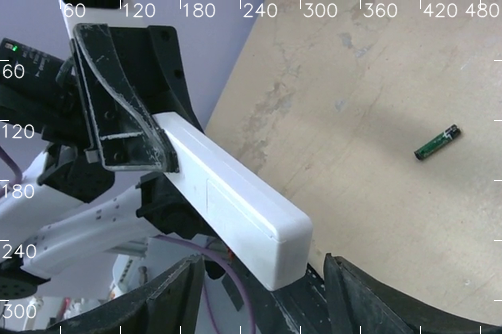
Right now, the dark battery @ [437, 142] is 24.2 centimetres from the gripper tips.
